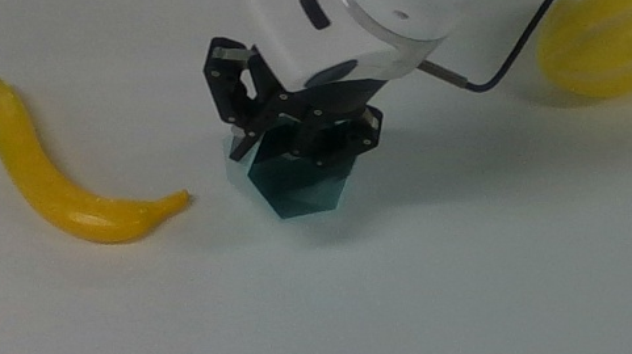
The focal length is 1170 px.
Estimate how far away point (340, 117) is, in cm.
78.7
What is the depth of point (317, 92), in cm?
72.6
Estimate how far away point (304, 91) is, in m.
0.73
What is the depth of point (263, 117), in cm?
78.7
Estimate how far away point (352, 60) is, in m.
0.67
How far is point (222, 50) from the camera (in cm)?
76.2
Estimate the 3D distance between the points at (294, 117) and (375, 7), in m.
0.16
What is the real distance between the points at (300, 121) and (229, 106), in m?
0.05
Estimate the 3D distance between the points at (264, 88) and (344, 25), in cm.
13.1
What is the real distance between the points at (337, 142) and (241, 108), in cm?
6.9
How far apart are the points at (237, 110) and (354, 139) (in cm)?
8.1
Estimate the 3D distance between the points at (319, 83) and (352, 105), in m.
0.03
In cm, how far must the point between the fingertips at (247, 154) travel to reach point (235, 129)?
2.9
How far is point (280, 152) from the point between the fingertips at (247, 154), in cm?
3.2
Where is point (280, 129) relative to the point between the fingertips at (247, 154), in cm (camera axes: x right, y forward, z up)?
2.9, -2.9, 1.5
